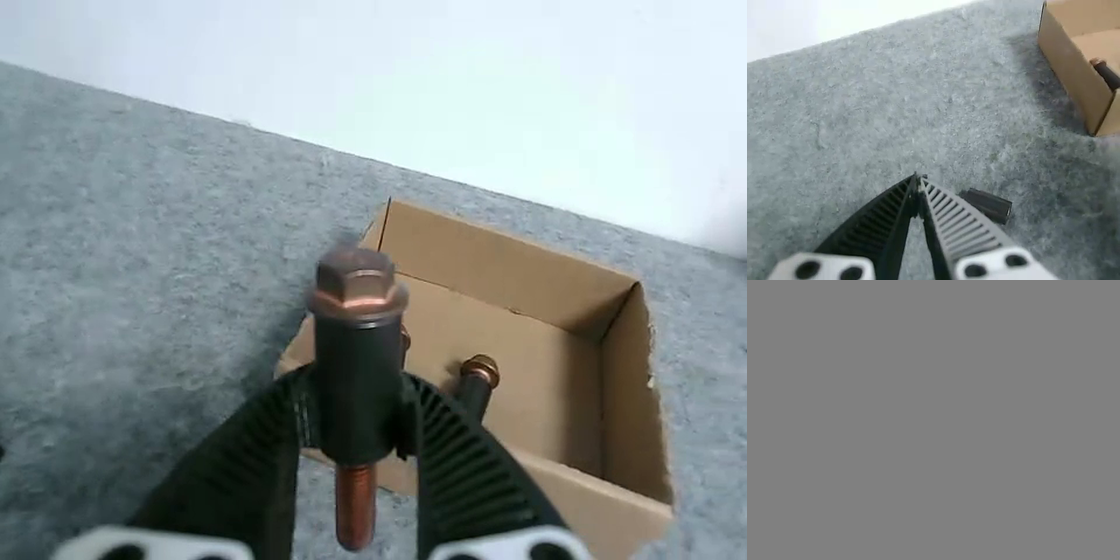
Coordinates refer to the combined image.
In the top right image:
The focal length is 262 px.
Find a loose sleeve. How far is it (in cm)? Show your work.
Pixel: (986, 205)
Edges: (959, 194), (1009, 214)
Size in pixels = √((1009 − 959)² + (214 − 194)²) = 54 px
Real size ≈ 4.3 cm
Depth = focal length × real size ÷ size in pixels = 262 × 4.3 ÷ 54 = 20.9 cm
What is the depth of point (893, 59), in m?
0.347
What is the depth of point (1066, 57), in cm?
25.0
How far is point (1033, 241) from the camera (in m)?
0.183
